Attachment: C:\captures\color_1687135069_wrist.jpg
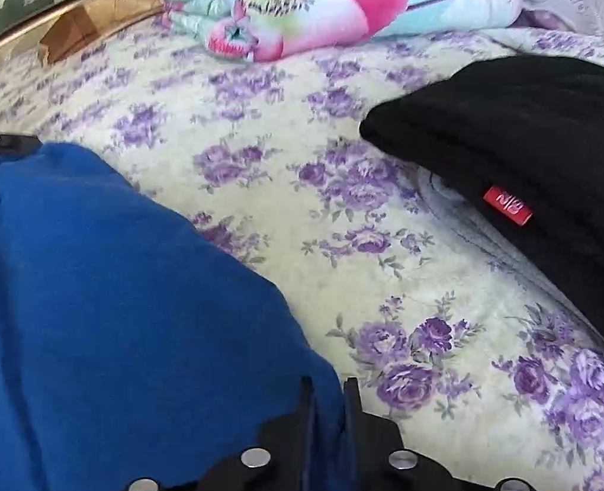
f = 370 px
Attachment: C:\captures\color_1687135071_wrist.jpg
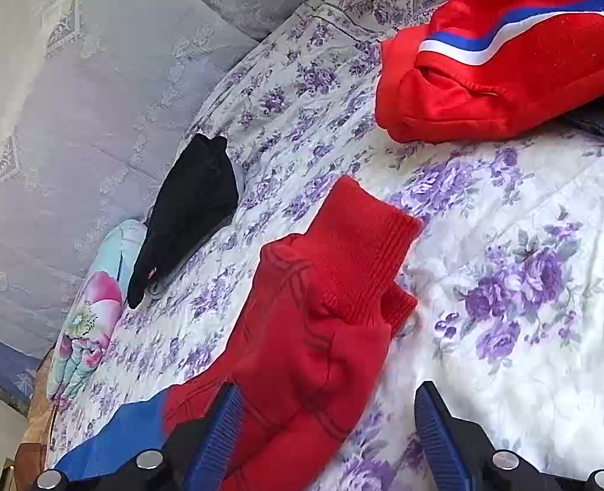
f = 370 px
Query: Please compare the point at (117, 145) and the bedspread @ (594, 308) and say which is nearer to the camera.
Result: That would be the bedspread @ (594, 308).
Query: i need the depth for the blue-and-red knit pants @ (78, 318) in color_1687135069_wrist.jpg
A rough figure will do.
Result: 14 centimetres, roughly.
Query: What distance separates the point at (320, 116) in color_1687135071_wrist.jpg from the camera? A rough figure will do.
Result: Its depth is about 53 centimetres.
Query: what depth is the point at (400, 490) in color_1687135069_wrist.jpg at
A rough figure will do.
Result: About 6 centimetres from the camera.
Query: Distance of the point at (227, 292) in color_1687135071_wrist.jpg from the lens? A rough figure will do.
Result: Looks like 36 centimetres.
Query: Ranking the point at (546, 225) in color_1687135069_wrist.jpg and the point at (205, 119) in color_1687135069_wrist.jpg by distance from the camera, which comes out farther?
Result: The farther one is the point at (205, 119) in color_1687135069_wrist.jpg.
